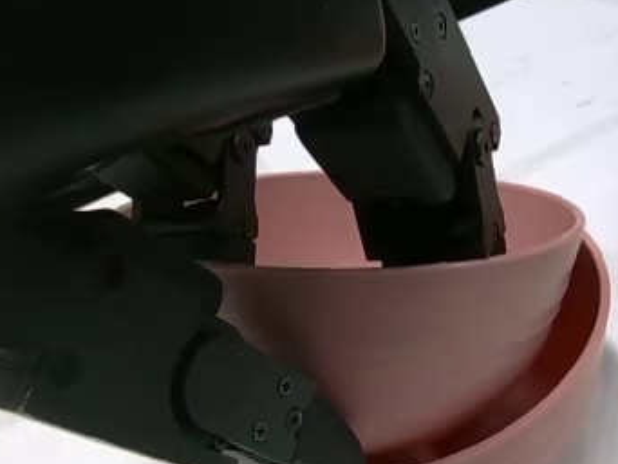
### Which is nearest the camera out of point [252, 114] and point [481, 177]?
Point [252, 114].

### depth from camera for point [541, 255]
14.1 cm.

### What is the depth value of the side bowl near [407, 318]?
12.8 cm.

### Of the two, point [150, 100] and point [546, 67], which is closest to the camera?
Point [150, 100].

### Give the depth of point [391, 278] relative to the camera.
12.4 cm.

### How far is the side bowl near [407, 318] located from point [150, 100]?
7.4 cm.

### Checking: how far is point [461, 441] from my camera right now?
15.9 cm.

